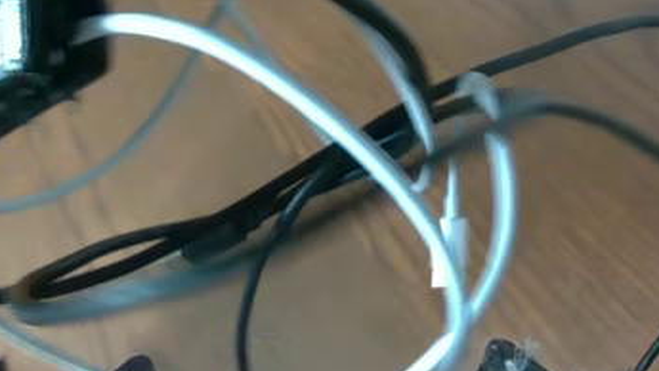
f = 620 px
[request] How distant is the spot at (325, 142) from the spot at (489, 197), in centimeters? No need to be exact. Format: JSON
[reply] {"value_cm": 16}
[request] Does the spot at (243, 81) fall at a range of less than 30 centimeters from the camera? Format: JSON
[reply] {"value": false}
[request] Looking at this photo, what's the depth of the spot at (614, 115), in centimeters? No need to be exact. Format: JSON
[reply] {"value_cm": 41}
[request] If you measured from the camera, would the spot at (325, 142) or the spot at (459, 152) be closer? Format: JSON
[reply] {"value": "spot at (459, 152)"}
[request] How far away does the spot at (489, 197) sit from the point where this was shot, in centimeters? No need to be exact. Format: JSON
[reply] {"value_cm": 43}
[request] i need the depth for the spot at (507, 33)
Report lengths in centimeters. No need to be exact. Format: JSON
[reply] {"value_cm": 48}
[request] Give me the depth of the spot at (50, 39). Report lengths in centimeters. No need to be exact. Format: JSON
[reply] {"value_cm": 9}
